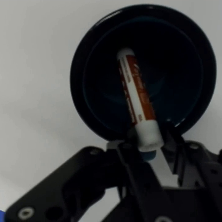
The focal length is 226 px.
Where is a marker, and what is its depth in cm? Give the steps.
Location: (134, 89)
Edge pixels: (127, 103), (148, 97)
Size in the image = sqrt((148 - 127)**2 + (103 - 97)**2) = 22 px
True size ~ 1.6 cm
Distance from the camera = focal length * true size / size in the image = 226 * 1.6 / 22 = 16.4 cm
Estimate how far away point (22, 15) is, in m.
0.221
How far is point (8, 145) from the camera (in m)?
0.268
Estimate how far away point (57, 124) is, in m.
0.261
